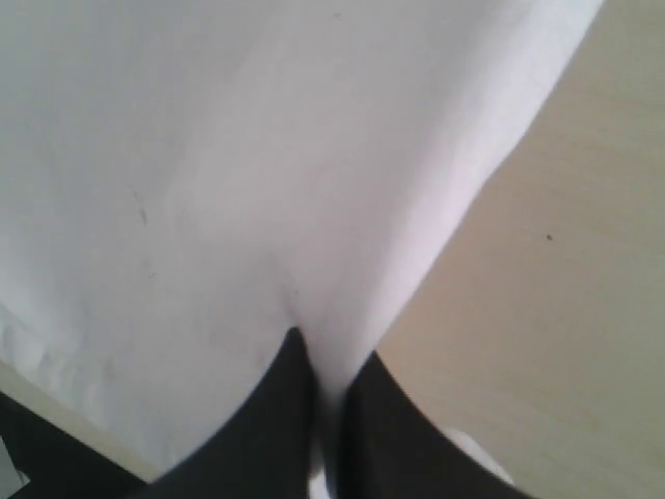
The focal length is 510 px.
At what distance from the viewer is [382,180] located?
7.27 inches

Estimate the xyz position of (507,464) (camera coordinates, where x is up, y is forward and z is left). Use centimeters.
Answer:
(-8.3, 18.3, -6.3)

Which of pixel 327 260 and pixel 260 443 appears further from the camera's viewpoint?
pixel 327 260

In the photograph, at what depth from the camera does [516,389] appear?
0.586 feet

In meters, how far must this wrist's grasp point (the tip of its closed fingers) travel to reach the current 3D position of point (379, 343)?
0.077

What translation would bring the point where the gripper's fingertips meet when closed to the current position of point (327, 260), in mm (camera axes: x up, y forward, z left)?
(20, 76, 1)

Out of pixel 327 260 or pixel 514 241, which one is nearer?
pixel 514 241

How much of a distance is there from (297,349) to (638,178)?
0.382 feet

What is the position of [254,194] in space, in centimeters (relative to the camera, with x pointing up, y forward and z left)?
(1.4, 20.3, 3.0)

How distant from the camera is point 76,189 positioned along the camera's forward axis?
0.764 ft

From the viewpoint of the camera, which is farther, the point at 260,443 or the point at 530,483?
the point at 530,483

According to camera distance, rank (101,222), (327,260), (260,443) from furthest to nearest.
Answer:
(101,222)
(327,260)
(260,443)

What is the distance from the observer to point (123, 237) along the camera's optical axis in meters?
0.229

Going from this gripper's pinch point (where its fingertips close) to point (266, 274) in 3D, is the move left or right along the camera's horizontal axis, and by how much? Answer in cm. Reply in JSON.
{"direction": "left", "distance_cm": 2.5}

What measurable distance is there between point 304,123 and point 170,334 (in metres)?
0.112

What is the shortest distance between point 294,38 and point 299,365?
0.131m

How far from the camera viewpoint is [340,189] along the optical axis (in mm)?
190

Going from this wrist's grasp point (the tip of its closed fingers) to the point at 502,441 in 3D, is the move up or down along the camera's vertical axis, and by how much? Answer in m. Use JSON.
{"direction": "down", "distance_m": 0.043}

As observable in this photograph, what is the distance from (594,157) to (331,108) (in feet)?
0.288

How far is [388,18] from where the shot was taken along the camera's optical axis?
6.89 inches

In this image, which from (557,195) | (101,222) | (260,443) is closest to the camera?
(260,443)

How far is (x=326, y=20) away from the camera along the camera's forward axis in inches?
7.16

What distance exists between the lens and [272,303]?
20.8 cm

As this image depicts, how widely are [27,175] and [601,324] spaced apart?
246mm

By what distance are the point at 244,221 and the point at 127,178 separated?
2.32 inches

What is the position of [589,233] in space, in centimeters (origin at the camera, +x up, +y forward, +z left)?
(-0.1, 16.0, -8.0)

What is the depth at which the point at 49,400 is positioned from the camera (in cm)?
26.4
